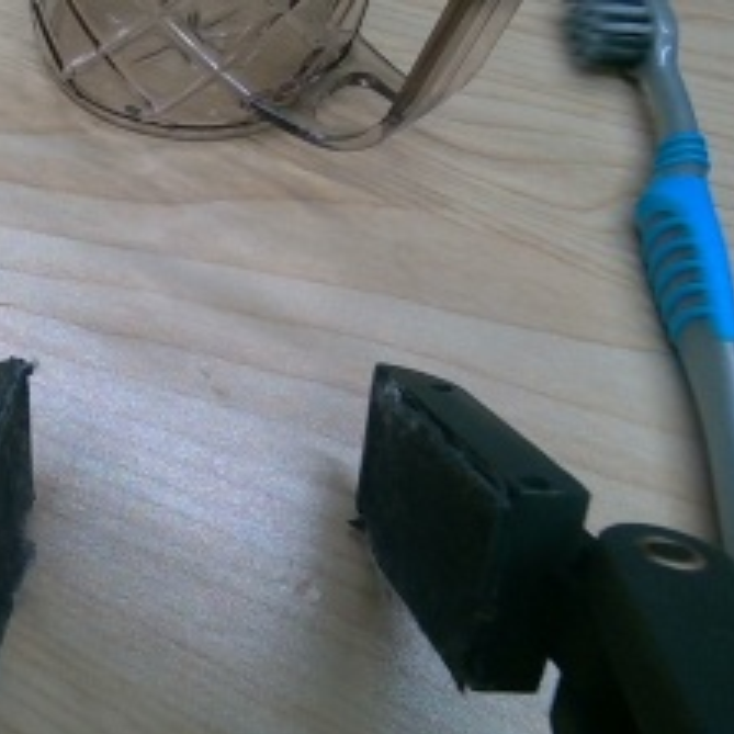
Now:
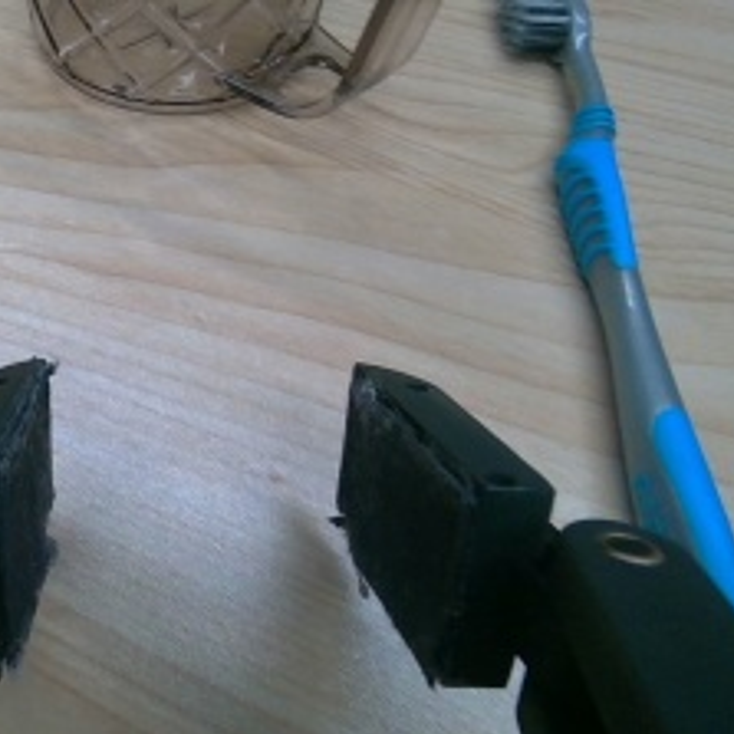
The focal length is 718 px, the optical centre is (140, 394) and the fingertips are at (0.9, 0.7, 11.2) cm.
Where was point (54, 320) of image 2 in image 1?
[50, 389]
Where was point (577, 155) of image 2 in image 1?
[665, 195]
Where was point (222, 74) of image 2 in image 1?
[249, 97]
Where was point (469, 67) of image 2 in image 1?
[530, 83]
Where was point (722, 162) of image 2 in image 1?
out of view
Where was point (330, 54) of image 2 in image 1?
[372, 70]
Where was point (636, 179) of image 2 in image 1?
[731, 220]
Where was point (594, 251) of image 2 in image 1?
[687, 315]
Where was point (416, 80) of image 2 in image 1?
[470, 99]
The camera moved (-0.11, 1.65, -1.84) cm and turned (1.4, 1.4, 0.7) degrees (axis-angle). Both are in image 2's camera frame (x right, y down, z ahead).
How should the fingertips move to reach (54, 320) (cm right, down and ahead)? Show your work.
In image 1: (50, 389)
Lens distortion: small
With the camera's turn undone = (50, 389) rotated by (-1.4, -1.4, -0.7) degrees = (32, 408)
Disparity in y = 408 - 320 = 88 px
Pixels from centre = 408 - 394 = 14 px
Depth = (focal length * move down - pixels from centre * move ahead) / disparity = (718 * 1.65 - 14 * (-1.84)) / 88 = (1184.7 - (-25.76)) / 88 = 1210.46 / 88 = 13.8 cm
Right of the camera = (x - centre x) * depth / focal length = (54 - 140) * 13.8 / 718 = -1.7 cm
Down from the camera = (y - centre y) * depth / focal length = (320 - 394) * 13.8 / 718 = -1.4 cm
From the fingertips = (right, down, depth) - fingertips = (-1.7, -1.4, 13.8) - (0.9, 0.7, 11.2) = (-2.6, -2.1, 2.6) cm
Would closing now pinch that exact spot? no
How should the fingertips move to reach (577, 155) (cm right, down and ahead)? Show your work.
In image 1: (665, 195)
Lens distortion: small
With the camera's turn undone = (665, 195) rotated by (-1.4, -1.4, -0.7) degrees = (633, 211)
Disparity in x = 633 - 577 = 56 px
Pixels from centre = 633 - 140 = 493 px
Depth = (focal length * move right - pixels from centre * move ahead) / disparity = (718 * (-0.11) - 493 * (-1.84)) / 56 = (-78.98 - (-907.12)) / 56 = 828.14 / 56 = 14.8 cm
Right of the camera = (x - centre x) * depth / focal length = (577 - 140) * 14.8 / 718 = 9.0 cm
Down from the camera = (y - centre y) * depth / focal length = (155 - 394) * 14.8 / 718 = -4.9 cm
From the fingertips = (right, down, depth) - fingertips = (9.0, -4.9, 14.8) - (0.9, 0.7, 11.2) = (8.1, -5.6, 3.6) cm
Would closing now pinch that exact spot? no
